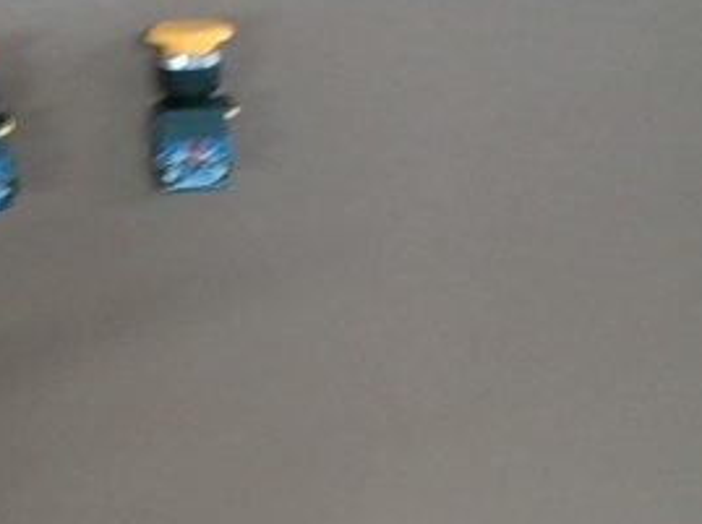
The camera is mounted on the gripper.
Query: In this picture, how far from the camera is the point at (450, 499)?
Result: About 24.1 inches.
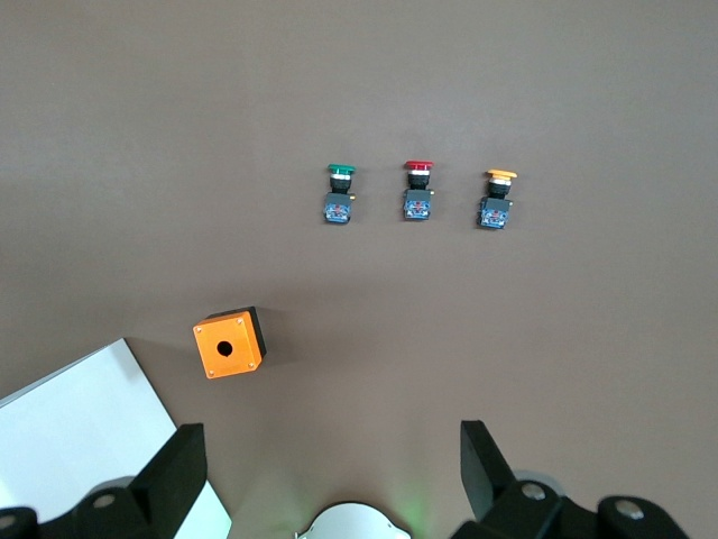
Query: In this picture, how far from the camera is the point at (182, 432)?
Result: About 5.5 inches.
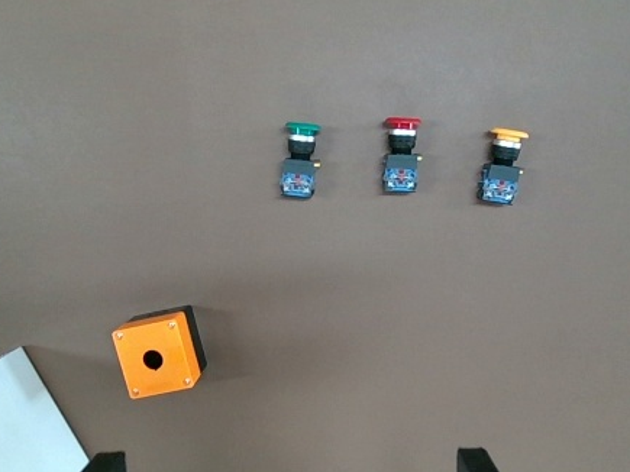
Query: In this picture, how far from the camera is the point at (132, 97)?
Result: About 24.6 inches.
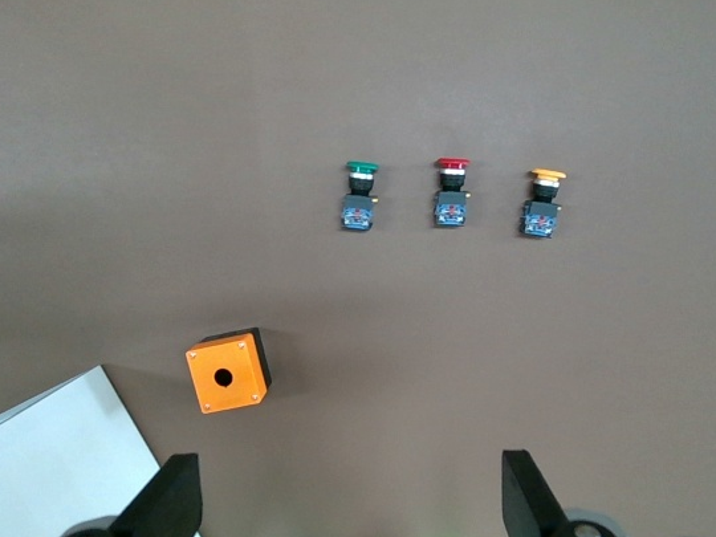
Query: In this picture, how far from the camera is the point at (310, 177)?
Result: About 24.7 inches.
